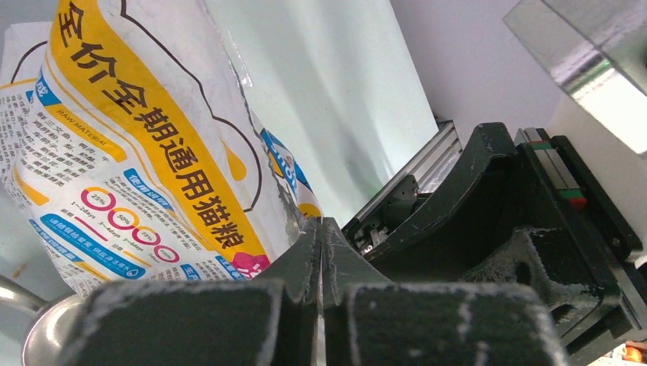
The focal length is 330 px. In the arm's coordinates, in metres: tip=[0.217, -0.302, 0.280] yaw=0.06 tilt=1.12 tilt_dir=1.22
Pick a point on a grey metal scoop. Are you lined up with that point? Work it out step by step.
Grey metal scoop: at (53, 314)
Going straight down, the gripper lands at: (165, 221)
Gap right in the picture ≈ -0.091 m
Gap up in the picture ≈ -0.076 m
Picture right, in the arm's axes = (cos(yaw), sin(yaw)) = (cos(0.06), sin(0.06)) = (0.998, 0.060)
Picture up, in the arm's axes = (-sin(yaw), cos(yaw)) = (-0.060, 0.998)
Move = gap right * picture right + gap up * picture up = -0.091 * (0.998, 0.060) + (-0.076) * (-0.060, 0.998) = (-0.086, -0.081) m
New position = tip + move = (0.217, -0.302) + (-0.086, -0.081) = (0.131, -0.383) m
Length of the move = sqrt((-0.086)^2 + (-0.081)^2) = 0.118 m
Lined up (within 0.02 m)? 0.118 >= 0.02, so no
